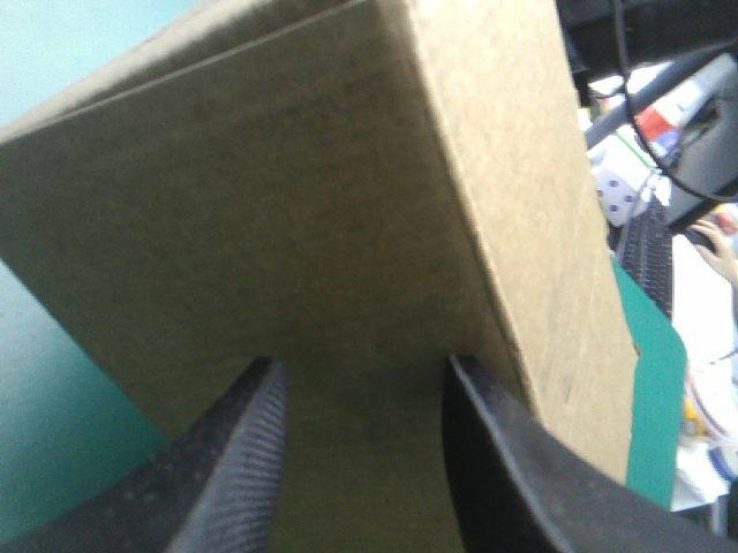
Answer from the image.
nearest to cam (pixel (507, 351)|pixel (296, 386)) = Pixel (507, 351).
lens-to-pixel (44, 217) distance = 4.9 inches.
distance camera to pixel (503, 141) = 5.0 inches.
